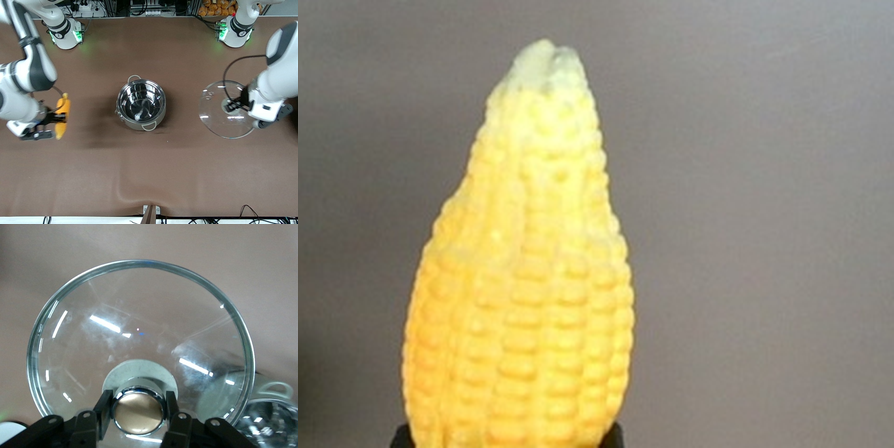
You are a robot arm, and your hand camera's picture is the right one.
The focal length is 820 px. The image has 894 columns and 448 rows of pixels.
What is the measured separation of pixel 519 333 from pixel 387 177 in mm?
243

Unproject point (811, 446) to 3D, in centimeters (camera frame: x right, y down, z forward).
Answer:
(10.2, 10.5, 39.7)

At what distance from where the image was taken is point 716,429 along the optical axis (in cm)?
39.6

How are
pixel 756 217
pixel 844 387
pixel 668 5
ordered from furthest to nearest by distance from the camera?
pixel 844 387 → pixel 756 217 → pixel 668 5

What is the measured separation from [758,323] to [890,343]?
0.061 meters

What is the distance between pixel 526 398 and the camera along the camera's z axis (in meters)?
0.134

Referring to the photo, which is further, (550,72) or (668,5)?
(668,5)

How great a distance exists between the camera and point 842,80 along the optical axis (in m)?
0.340

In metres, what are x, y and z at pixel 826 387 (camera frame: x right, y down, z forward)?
(0.106, 0.075, 0.387)

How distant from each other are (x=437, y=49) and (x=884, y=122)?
192 mm

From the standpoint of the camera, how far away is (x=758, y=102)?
13.52 inches

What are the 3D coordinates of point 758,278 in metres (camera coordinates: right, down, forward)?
(0.073, 0.024, 0.370)

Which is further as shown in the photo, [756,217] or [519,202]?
[756,217]

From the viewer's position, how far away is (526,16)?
0.334m

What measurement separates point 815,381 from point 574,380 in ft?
0.902

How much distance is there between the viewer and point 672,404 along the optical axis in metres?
0.392

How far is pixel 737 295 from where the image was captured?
14.68 inches

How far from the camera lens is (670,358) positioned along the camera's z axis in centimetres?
38.4

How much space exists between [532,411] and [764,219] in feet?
0.798

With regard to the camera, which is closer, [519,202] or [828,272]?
[519,202]

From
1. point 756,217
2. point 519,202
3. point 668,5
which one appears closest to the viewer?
point 519,202

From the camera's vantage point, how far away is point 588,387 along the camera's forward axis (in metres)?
0.138

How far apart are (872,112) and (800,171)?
38 millimetres
